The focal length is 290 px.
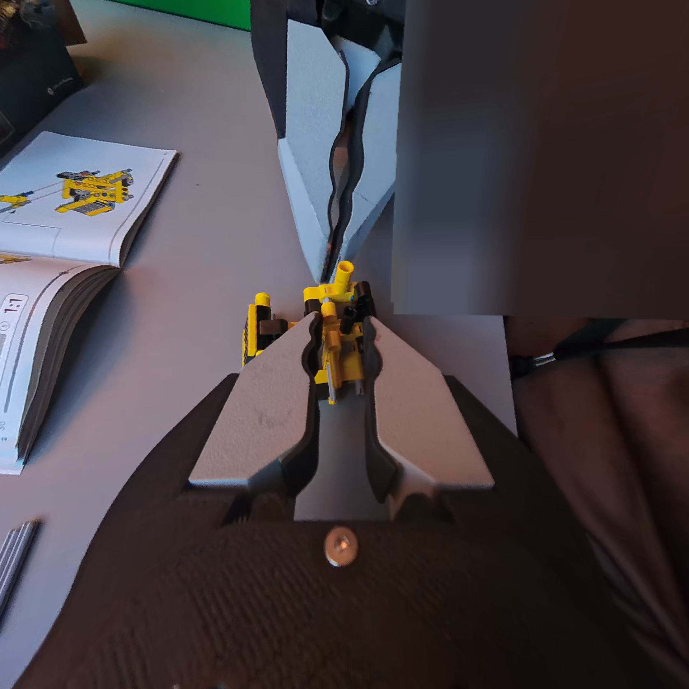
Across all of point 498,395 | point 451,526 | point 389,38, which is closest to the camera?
point 451,526

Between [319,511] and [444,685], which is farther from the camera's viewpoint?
[319,511]

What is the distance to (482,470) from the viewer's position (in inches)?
2.59

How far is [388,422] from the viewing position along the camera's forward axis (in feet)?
0.255

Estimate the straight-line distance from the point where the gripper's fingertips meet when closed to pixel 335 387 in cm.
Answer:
3.7

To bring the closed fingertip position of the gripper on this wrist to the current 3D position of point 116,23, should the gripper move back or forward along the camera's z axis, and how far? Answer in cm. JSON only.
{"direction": "forward", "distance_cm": 15.6}

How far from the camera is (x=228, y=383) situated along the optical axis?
91 millimetres

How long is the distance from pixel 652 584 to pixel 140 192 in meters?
0.402

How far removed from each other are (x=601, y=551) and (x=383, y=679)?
0.224 metres

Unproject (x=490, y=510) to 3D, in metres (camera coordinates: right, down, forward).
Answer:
(0.030, 0.034, 0.059)

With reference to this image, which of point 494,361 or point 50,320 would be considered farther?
point 494,361

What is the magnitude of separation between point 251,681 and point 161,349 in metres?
0.165

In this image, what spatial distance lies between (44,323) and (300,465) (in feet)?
0.510

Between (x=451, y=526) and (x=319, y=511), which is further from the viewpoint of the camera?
(x=319, y=511)

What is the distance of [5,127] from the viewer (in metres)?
0.211

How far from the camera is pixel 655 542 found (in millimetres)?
159

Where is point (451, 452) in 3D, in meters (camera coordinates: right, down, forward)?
(0.026, 0.026, 0.070)

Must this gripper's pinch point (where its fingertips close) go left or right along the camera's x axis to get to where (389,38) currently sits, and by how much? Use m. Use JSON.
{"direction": "right", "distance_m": 0.020}

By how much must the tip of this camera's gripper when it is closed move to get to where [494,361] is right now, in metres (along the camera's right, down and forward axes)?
(0.099, 0.026, 0.038)

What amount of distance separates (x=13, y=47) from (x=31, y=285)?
0.677ft

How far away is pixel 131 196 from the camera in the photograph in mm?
207

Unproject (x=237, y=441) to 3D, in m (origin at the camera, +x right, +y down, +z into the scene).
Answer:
(-0.027, 0.024, 0.072)

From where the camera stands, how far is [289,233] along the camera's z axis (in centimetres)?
21.6

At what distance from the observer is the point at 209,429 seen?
76mm

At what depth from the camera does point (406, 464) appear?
6.7 cm

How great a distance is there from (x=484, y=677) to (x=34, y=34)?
1.342 feet

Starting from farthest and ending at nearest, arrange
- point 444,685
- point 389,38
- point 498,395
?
1. point 498,395
2. point 389,38
3. point 444,685
